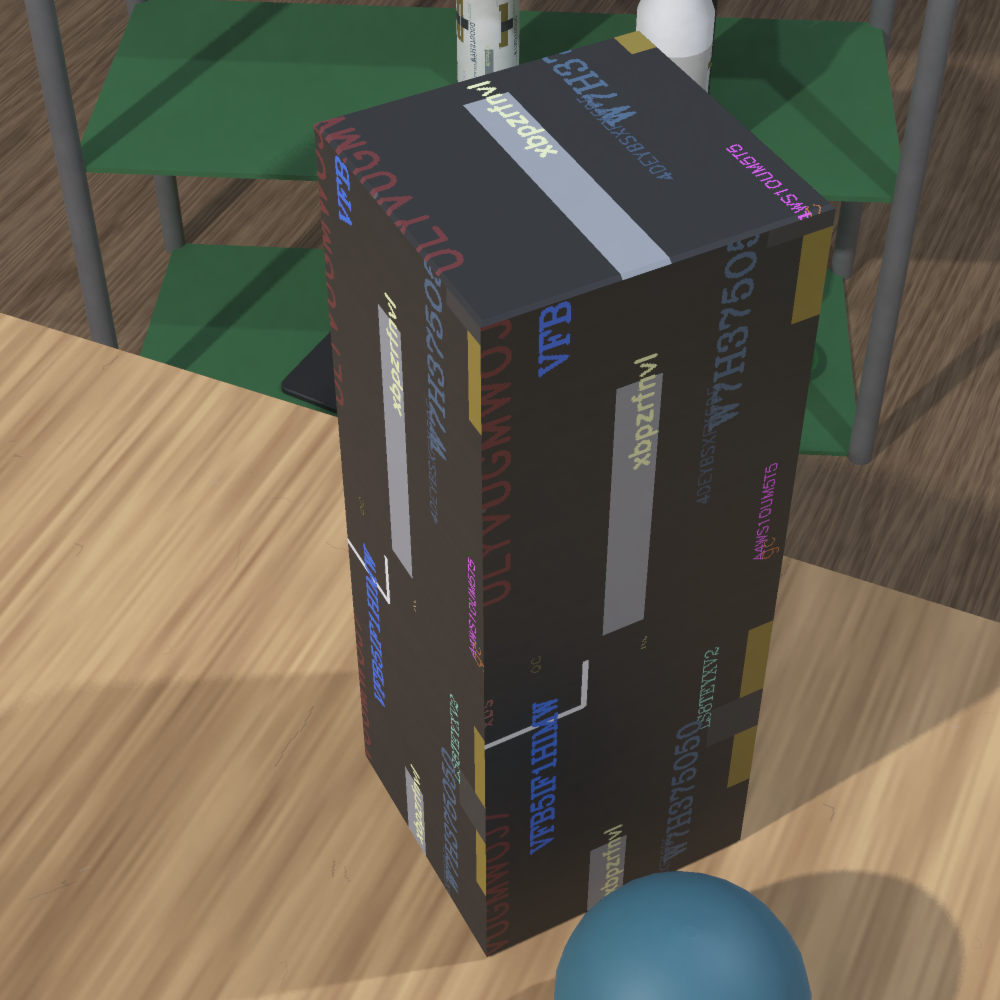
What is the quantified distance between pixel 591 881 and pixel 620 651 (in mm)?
83

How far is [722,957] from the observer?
39.4 centimetres

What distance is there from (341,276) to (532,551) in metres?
0.068

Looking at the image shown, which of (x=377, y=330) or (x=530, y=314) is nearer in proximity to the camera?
(x=530, y=314)

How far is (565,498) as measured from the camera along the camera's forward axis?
1.179ft

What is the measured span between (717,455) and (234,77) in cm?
134.9

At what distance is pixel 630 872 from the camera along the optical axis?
1.524 feet

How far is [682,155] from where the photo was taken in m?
0.354

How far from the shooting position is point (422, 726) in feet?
1.441

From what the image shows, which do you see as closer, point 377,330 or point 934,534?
point 377,330

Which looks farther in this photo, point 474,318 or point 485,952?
point 485,952

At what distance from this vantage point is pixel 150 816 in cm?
48.8

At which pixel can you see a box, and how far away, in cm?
(565, 463), 35.3 cm

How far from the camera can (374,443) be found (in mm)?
398

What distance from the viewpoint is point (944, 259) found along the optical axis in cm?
192.6

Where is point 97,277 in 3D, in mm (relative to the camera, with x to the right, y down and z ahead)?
(-345, -191, 1619)

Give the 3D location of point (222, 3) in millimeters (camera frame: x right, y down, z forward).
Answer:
(-255, -456, 1734)

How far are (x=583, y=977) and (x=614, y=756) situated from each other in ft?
0.166
